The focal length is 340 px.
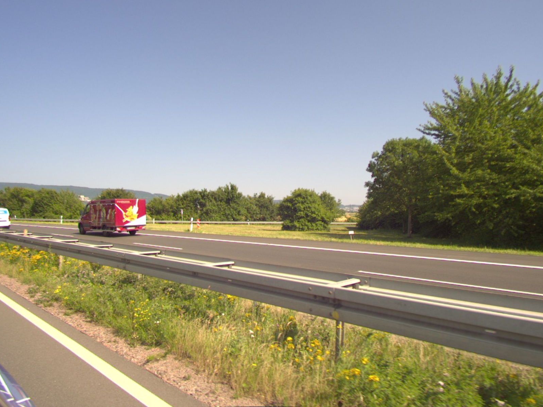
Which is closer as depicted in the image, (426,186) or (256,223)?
(426,186)

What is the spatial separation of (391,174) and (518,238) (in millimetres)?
11640

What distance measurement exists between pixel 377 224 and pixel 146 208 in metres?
45.7

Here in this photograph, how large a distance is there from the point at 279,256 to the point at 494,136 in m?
19.1

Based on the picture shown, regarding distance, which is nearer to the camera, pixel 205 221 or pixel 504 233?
pixel 504 233

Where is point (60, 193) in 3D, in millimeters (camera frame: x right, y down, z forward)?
(-47054, -2196, 74276)

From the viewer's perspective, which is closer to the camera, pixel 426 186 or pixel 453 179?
pixel 453 179

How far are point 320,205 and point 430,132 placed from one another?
23.9 metres

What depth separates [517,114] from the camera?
2100cm

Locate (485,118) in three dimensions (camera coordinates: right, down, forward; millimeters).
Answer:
(13616, -5256, 21871)

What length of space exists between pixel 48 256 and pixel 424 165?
90.7 feet

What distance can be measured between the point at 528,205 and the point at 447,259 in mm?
16871

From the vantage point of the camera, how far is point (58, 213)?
72.6 metres

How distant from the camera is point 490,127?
65.4 ft

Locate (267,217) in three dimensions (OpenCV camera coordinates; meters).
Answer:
(-0.91, 3.03, 75.45)

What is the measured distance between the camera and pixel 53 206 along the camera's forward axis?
73.8 metres

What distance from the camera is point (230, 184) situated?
73.3m

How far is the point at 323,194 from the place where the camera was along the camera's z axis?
80188mm

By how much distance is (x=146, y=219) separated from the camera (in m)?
19.5

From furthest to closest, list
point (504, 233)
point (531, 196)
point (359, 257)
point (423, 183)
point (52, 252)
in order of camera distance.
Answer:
point (423, 183)
point (504, 233)
point (531, 196)
point (359, 257)
point (52, 252)

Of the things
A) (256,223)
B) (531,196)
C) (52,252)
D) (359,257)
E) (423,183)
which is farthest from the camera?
(256,223)

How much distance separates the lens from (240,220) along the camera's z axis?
2925 inches

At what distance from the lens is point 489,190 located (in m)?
20.4
